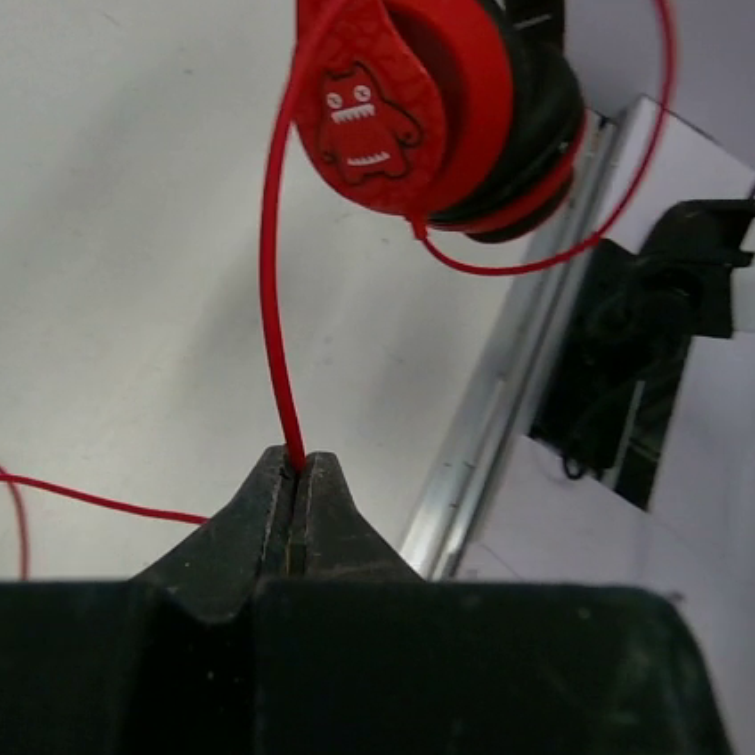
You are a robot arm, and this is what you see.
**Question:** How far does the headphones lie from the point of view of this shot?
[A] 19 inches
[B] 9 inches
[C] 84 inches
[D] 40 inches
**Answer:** [B] 9 inches

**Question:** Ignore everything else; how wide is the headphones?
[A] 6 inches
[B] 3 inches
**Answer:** [B] 3 inches

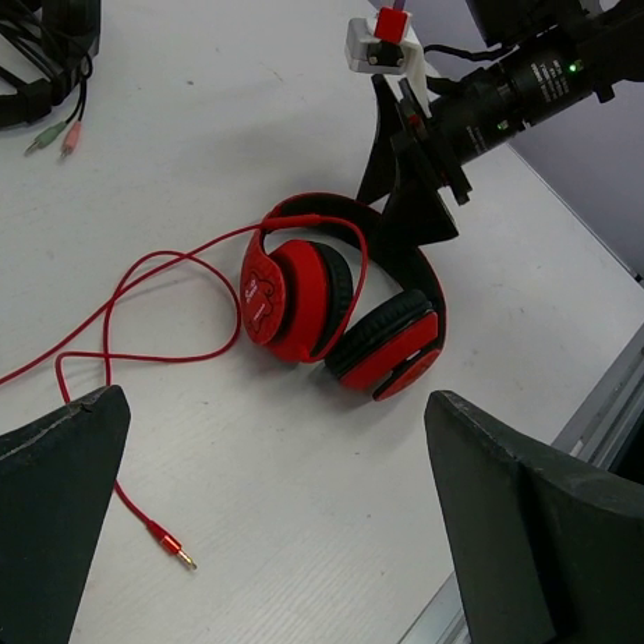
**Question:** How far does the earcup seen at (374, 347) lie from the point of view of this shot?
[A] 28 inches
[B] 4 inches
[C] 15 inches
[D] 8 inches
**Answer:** [C] 15 inches

